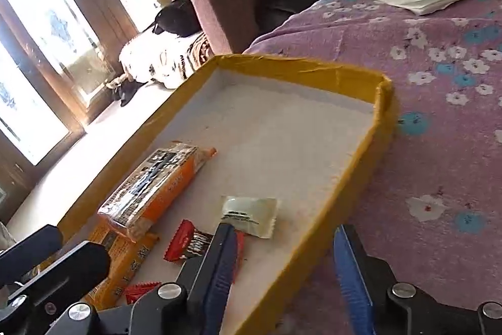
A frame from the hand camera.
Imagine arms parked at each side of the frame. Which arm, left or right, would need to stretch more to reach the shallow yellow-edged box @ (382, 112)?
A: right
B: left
B: left
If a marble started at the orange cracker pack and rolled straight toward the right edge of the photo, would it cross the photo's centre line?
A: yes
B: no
A: yes
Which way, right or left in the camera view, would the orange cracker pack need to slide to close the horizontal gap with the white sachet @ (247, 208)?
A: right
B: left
A: right
